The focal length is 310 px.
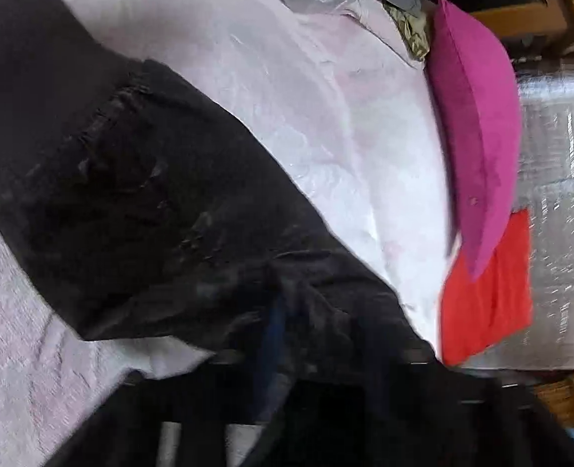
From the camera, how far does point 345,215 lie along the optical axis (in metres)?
0.313

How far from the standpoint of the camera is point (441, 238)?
1.434ft

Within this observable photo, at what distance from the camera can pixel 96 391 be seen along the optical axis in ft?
0.357

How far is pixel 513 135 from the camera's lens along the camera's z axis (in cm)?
34.9

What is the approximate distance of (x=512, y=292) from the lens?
725 millimetres

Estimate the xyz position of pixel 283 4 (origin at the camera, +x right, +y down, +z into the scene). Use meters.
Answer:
(-0.010, -0.249, 0.269)

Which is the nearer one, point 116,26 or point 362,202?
point 116,26

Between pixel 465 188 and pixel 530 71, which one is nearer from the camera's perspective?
pixel 465 188

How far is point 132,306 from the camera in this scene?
127 millimetres

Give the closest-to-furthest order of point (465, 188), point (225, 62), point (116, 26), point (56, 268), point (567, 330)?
point (56, 268)
point (116, 26)
point (225, 62)
point (465, 188)
point (567, 330)

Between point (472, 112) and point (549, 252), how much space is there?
716 mm

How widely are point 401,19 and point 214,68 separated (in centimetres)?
29.3

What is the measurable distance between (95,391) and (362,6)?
44.4cm

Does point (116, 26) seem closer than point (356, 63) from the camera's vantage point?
Yes

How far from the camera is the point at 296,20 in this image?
0.291 m

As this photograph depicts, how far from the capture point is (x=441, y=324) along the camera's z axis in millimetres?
698

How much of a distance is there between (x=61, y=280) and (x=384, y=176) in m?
0.381

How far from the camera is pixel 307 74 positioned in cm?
28.9

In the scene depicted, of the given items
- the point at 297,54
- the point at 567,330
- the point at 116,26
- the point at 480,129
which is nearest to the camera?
the point at 116,26

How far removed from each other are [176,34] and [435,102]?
14.72 inches

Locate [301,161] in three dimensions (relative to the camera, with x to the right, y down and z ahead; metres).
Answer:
(0.012, -0.060, 0.253)

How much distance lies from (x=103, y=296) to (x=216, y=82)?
149mm

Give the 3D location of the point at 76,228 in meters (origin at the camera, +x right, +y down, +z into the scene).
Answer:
(-0.093, -0.001, 0.113)
